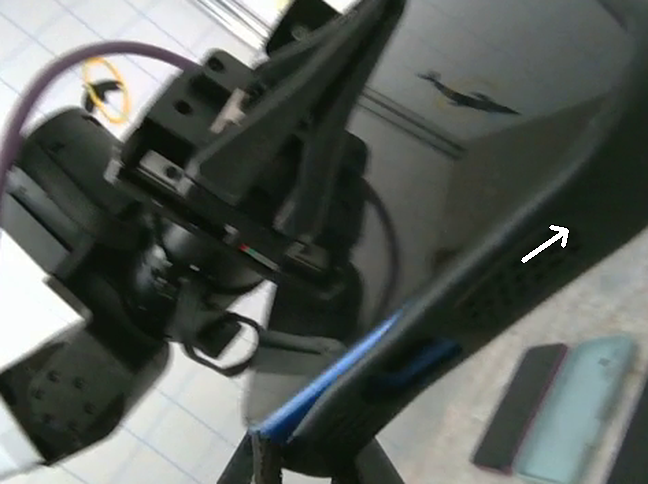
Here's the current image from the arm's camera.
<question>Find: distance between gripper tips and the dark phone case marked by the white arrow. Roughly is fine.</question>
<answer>7 cm.</answer>
